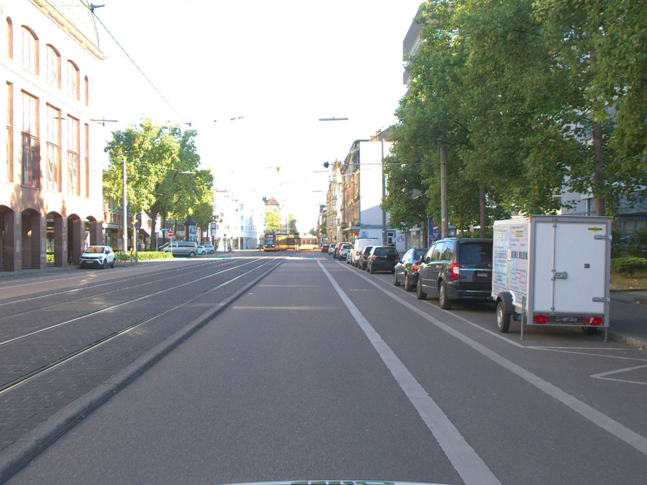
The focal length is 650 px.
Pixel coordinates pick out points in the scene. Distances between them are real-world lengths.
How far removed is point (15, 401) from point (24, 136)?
1453 inches

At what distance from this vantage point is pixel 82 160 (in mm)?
48586

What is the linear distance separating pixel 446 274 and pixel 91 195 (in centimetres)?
4071

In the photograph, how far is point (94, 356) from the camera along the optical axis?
8.59 meters

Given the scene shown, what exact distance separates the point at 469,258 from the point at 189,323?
7286mm

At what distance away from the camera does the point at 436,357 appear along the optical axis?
9.21m

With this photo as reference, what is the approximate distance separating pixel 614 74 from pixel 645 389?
7.62 meters

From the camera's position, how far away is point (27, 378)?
721cm

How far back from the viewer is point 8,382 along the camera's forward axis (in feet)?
22.8

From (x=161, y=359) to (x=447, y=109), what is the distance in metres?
27.5

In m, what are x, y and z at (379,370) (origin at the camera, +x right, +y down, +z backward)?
(0.69, 1.51, -8.12)

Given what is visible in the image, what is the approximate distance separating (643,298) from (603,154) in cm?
764

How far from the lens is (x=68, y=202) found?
45.5m

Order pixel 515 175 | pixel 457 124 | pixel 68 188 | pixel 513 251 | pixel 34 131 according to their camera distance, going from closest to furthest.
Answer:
pixel 513 251, pixel 515 175, pixel 457 124, pixel 34 131, pixel 68 188

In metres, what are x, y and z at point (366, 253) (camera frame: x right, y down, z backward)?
(2.67, 0.66, -40.54)

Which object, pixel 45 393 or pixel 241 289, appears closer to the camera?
pixel 45 393

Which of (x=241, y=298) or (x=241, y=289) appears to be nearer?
(x=241, y=298)

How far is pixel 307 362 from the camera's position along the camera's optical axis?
8.58 metres

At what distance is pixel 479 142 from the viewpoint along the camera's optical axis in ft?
89.5

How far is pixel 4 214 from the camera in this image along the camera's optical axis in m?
37.0

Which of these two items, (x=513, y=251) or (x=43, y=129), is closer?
(x=513, y=251)

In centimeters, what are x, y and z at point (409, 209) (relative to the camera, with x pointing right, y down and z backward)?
(677, -250, -5142)

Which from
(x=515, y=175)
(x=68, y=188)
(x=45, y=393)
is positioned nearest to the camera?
(x=45, y=393)
